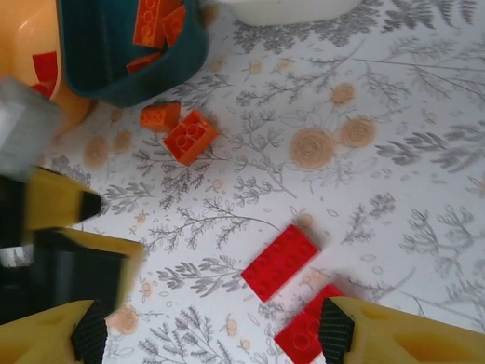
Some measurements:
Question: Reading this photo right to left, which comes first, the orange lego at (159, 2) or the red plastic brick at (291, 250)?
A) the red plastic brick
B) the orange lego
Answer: A

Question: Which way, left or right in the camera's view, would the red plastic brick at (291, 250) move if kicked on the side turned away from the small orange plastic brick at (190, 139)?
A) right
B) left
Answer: B

